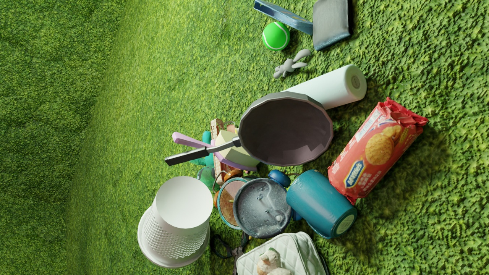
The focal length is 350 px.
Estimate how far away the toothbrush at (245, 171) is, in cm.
90.9
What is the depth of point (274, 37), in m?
0.787
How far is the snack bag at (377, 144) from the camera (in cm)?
55.7
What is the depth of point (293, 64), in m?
0.775
